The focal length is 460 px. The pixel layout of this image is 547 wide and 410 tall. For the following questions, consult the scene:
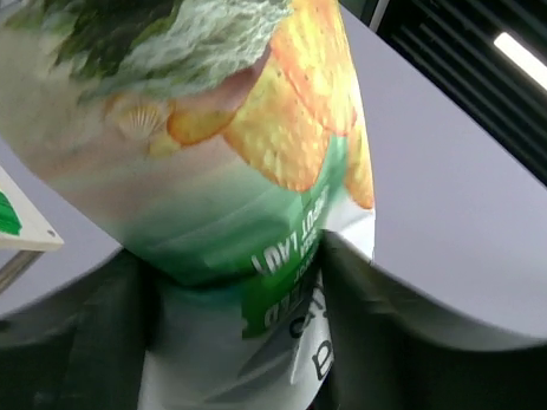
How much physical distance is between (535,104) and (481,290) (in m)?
1.92

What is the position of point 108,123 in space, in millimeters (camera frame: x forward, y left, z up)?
(95, 35, 17)

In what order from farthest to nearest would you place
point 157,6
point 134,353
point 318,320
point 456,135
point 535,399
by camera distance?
point 456,135, point 318,320, point 134,353, point 157,6, point 535,399

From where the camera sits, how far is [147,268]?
124mm

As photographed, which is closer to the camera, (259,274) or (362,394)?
(362,394)

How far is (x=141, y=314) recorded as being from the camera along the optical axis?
120 millimetres

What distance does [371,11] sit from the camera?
2.58 metres

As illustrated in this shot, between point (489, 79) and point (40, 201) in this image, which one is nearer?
point (40, 201)

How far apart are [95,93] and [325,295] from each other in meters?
0.09

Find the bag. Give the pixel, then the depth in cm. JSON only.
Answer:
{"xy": [212, 135], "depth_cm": 10.0}

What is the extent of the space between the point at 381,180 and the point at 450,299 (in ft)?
0.69

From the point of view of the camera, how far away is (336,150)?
0.13 metres

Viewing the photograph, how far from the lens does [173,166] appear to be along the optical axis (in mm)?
100

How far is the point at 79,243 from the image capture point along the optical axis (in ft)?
2.52

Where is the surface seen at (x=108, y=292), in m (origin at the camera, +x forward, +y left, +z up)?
(0.094, 0.034, -0.018)

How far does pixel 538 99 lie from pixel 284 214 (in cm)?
253.1

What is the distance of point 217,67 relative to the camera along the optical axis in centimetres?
9.7

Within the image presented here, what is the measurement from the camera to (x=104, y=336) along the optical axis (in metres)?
0.09
